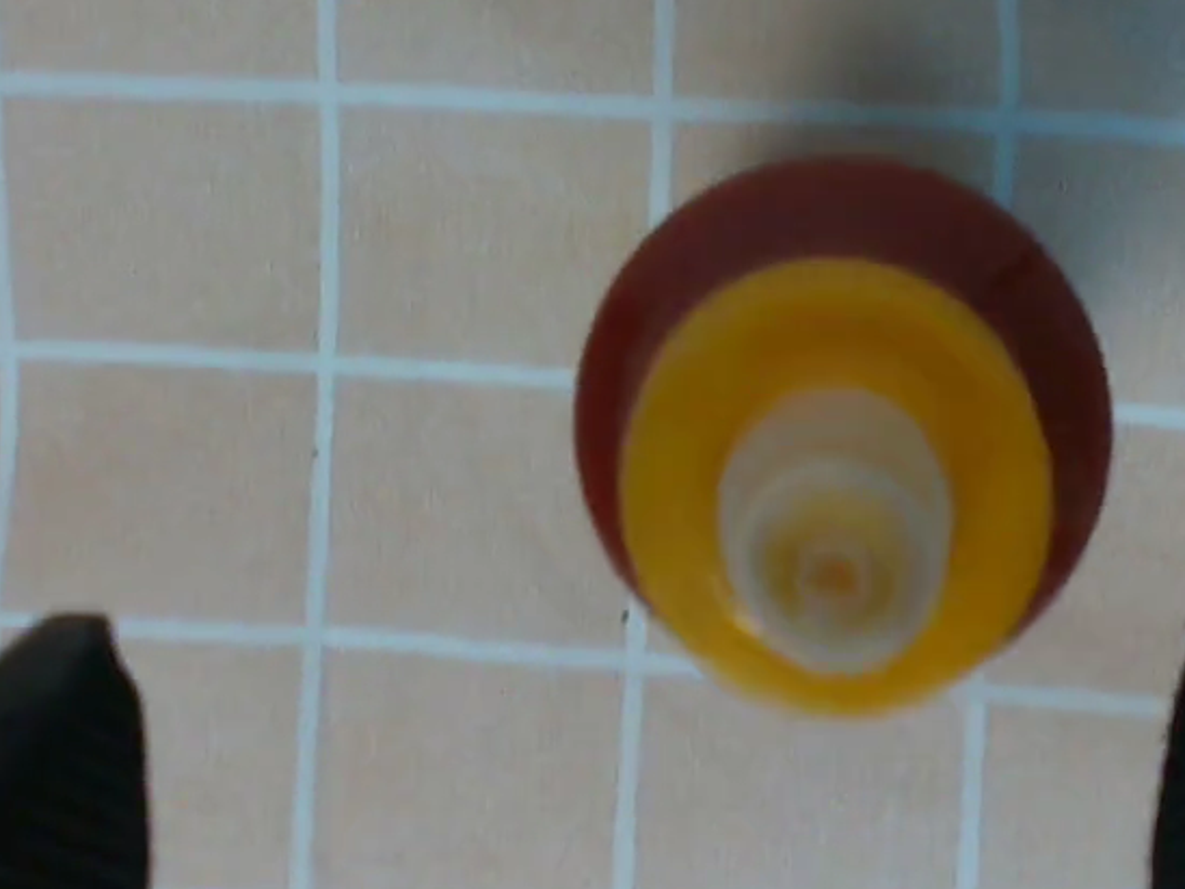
A gripper closing on the nozzle needs an opening of about 1.5 cm.
The range from the camera to the nozzle is 13.1 cm.
